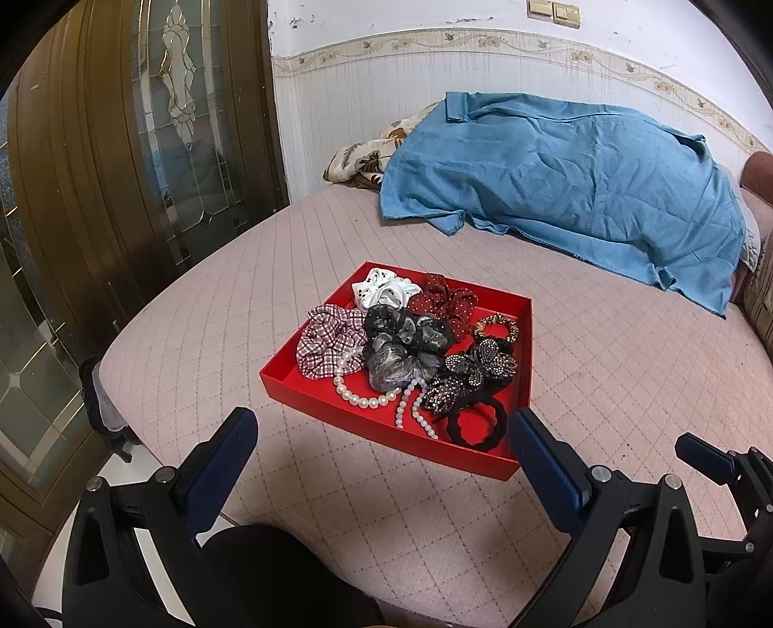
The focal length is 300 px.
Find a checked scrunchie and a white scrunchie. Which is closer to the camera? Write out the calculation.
Checked scrunchie: at (328, 343), depth ~ 29.6 cm
White scrunchie: at (381, 289), depth ~ 34.3 cm
Compare the depths: 29.6 < 34.3
Closer to the camera: checked scrunchie
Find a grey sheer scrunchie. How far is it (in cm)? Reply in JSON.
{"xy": [400, 348], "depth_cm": 27.4}
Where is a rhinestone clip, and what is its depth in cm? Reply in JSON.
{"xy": [468, 377], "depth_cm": 24.4}
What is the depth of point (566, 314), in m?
0.379
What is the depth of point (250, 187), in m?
0.989
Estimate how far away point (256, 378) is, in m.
0.298
